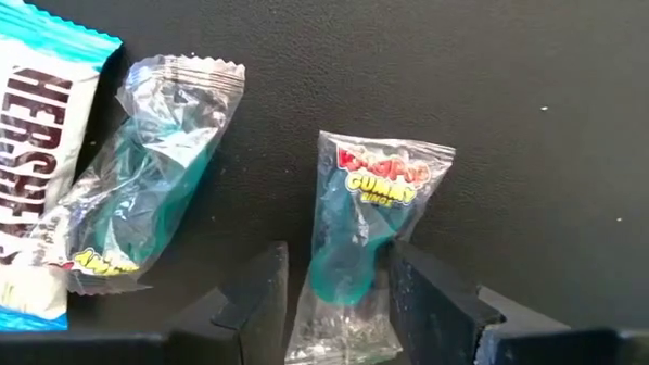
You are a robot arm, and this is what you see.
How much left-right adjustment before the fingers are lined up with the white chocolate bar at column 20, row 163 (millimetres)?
83mm to the left
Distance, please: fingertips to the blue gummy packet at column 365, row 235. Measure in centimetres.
Approximately 1.5cm
